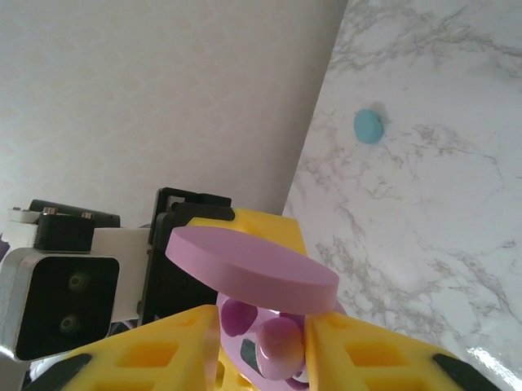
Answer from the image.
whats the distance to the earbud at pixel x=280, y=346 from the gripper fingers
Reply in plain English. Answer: Straight-line range from the fingertips to the earbud at pixel x=280, y=346: 10mm.
